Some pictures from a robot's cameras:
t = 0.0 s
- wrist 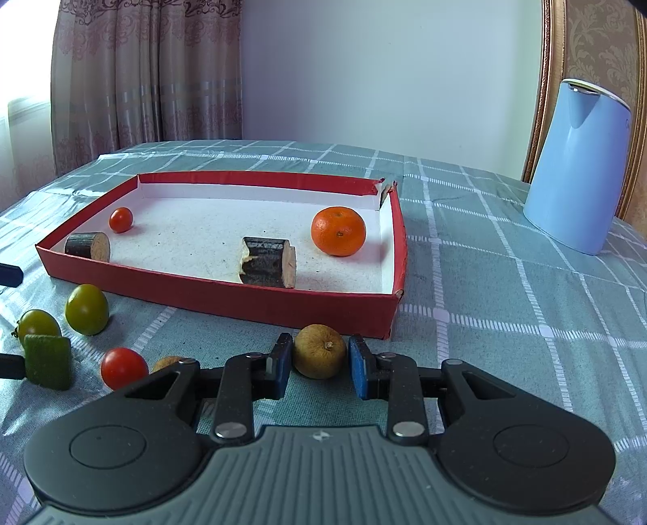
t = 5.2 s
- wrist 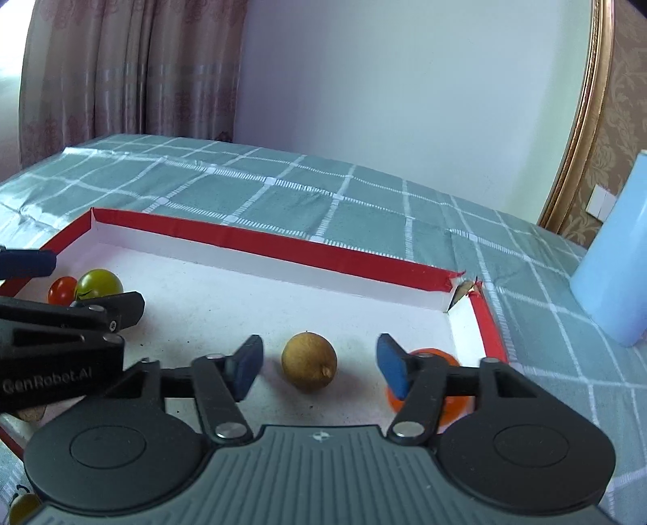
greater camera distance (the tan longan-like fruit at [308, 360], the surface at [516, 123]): the surface at [516, 123]
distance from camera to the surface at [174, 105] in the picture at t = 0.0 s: 931 mm
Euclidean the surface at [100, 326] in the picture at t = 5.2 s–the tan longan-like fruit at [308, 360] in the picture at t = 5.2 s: 100 mm
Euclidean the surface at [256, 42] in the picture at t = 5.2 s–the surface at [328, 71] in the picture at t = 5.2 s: 355 mm
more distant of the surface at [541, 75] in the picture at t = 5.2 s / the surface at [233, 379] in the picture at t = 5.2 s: the surface at [541, 75] in the picture at t = 5.2 s
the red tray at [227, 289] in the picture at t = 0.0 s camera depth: 170 mm
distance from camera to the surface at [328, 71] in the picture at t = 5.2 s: 911 mm
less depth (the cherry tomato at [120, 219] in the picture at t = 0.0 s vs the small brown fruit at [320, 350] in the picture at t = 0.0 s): the small brown fruit
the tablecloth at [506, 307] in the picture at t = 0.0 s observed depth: 206 mm
